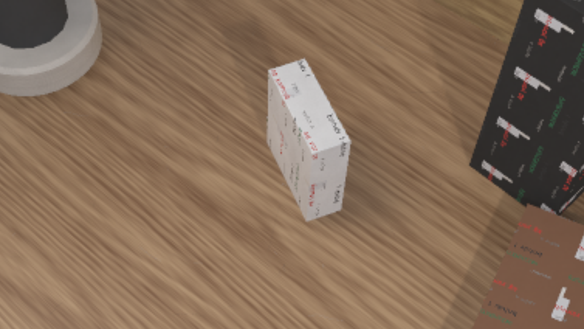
For this image, determine the depth of pixel (467, 41). Answer in m. Tell me briefly.
Answer:
Pixel (467, 41) has a depth from the camera of 0.836 m.
Guess how far the box at (580, 69) is from the lens. Answer in m. Tell me briefly.
Answer:
The box at (580, 69) sits 0.617 m from the camera.
If I drew a straight line from pixel (467, 41) to pixel (538, 25), how long would it be (m)? Tell me briefly.
Answer:
The estimated distance from pixel (538, 25) to pixel (467, 41) is 0.216 m.
Estimate the camera's range to pixel (443, 235). Answer in m. Tell me briefly.
Answer:
Along the camera's viewing axis, pixel (443, 235) is 0.727 m out.
